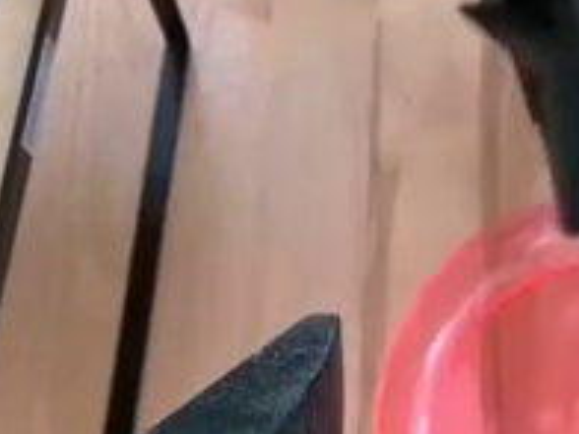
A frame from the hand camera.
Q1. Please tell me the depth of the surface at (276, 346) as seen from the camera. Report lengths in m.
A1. 0.097 metres

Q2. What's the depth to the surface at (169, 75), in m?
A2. 0.423 metres

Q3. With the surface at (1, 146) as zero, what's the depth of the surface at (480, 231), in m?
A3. 0.140 metres

